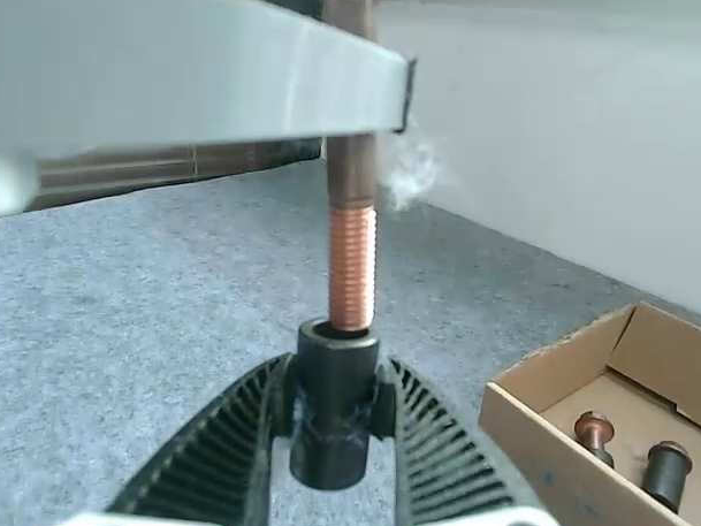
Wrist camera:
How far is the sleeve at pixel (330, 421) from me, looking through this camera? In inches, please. 4.2 inches
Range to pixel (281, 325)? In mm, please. 397 millimetres
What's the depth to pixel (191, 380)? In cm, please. 33.8 centimetres
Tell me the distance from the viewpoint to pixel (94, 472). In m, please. 0.271 metres
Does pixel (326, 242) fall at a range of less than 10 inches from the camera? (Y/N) N
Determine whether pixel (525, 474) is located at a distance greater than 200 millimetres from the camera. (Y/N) Y
